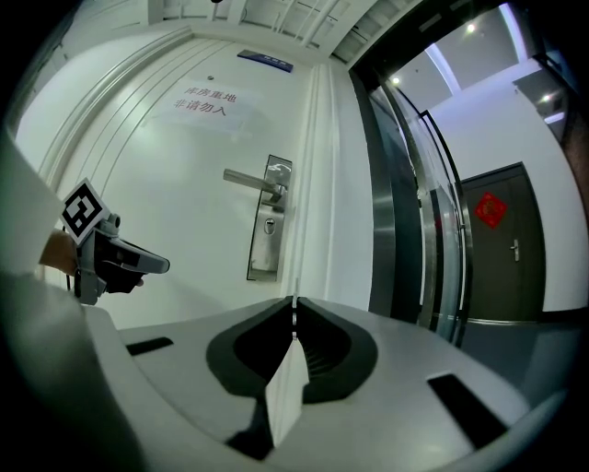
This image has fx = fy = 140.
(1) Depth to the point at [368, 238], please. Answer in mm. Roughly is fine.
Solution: 423
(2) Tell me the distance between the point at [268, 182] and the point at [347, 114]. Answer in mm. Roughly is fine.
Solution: 566
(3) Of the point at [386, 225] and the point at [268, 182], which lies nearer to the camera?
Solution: point at [268, 182]
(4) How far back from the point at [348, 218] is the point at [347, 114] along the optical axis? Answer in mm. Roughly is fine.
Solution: 114
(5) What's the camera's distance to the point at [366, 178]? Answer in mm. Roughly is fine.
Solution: 468
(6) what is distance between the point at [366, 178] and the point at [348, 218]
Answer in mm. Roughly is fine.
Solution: 214
